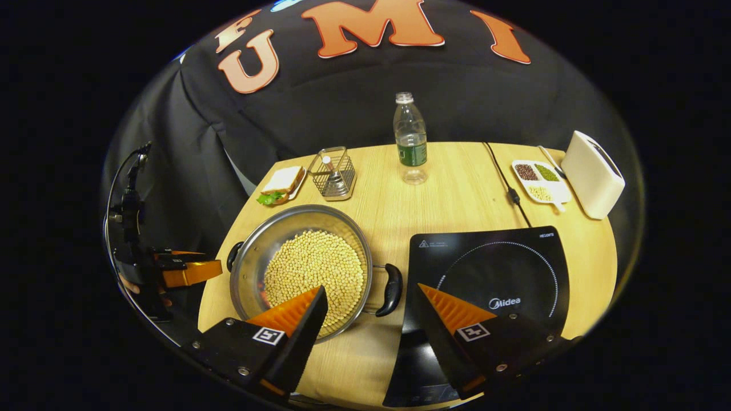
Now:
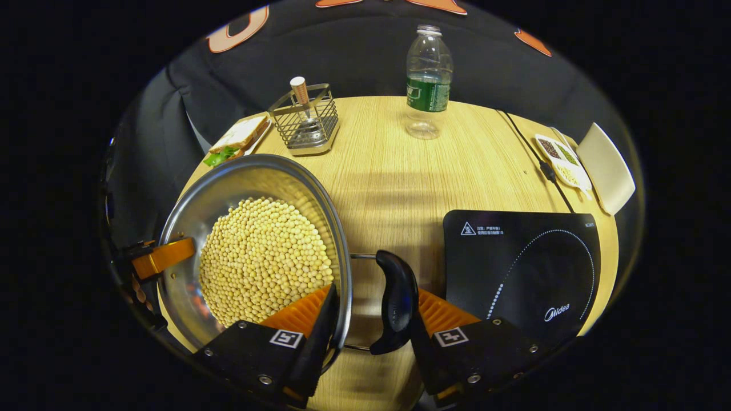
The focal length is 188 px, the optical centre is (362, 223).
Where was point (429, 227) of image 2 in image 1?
hidden
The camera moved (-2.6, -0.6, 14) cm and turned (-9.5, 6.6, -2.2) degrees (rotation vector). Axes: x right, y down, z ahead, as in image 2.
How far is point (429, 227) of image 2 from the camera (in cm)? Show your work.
Same point in image 1: hidden, so can't triangulate
Estimated depth ≈ 22.3 cm
